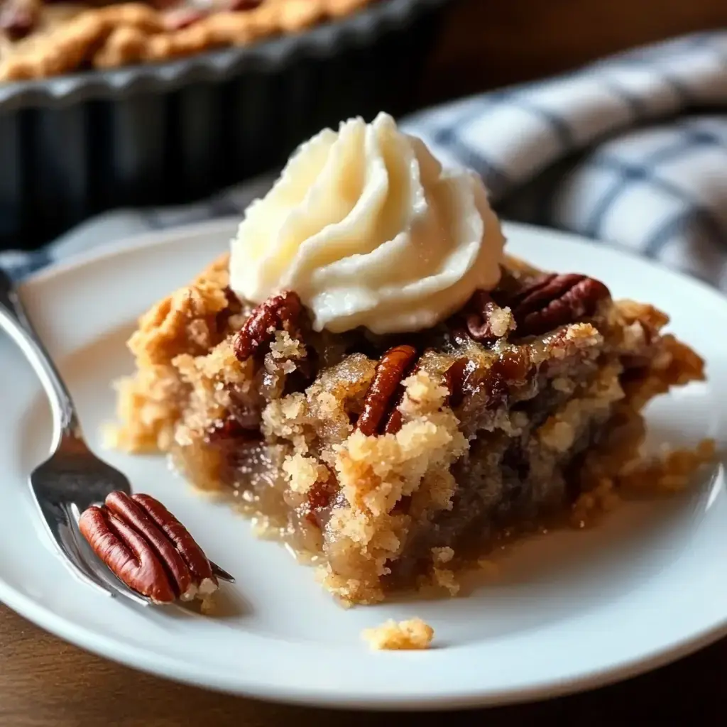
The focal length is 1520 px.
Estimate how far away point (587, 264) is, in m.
0.344
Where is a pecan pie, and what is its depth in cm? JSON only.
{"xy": [397, 370], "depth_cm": 26.6}
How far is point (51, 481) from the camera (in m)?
0.275
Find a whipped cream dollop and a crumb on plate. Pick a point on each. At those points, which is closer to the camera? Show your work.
Whipped cream dollop: at (369, 233), depth: about 28.1 cm
Crumb on plate: at (400, 635), depth: about 24.6 cm
Comparison: 24.6 < 28.1
Answer: crumb on plate
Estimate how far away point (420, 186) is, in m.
0.285
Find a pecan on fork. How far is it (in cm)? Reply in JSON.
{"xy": [147, 548], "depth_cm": 25.3}
